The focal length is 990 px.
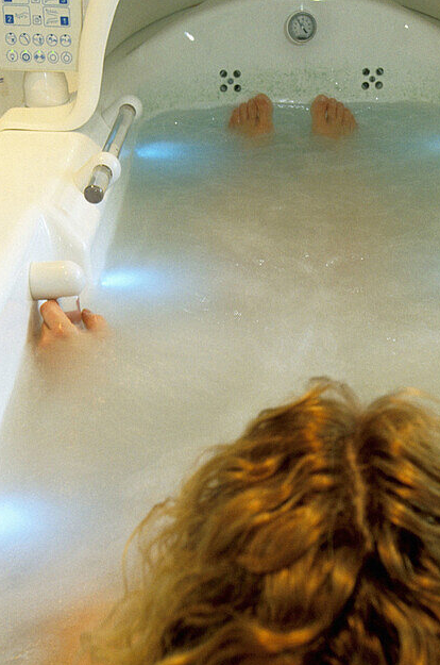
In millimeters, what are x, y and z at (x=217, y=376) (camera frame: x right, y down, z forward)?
(-4, 61, 1365)

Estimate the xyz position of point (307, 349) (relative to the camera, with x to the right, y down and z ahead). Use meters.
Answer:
(0.13, 0.02, 1.41)

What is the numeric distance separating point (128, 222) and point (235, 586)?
1.27 m

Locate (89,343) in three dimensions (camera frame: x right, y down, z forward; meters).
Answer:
(-0.18, 0.02, 1.41)

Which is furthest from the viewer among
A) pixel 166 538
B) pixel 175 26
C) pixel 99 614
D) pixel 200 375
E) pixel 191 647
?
pixel 175 26

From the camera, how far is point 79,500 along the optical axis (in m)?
1.15

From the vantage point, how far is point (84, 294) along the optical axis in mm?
1514

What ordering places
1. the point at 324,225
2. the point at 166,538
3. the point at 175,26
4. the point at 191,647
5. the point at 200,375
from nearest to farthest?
1. the point at 191,647
2. the point at 166,538
3. the point at 200,375
4. the point at 324,225
5. the point at 175,26

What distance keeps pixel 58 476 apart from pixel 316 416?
2.09 feet

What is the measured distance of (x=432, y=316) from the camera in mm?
1472

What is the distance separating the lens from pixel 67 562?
1.06m

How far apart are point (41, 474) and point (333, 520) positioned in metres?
0.70

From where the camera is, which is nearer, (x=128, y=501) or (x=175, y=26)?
(x=128, y=501)

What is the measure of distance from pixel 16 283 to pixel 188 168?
2.63 ft

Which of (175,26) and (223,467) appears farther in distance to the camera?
(175,26)

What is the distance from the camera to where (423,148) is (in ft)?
6.66

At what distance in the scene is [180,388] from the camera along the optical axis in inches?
52.8

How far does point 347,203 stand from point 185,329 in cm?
53

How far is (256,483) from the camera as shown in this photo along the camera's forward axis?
59 centimetres

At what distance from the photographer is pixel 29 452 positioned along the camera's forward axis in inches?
47.0

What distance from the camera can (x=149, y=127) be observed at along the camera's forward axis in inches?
84.7

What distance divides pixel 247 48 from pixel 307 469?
1852mm

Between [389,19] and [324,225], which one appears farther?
[389,19]
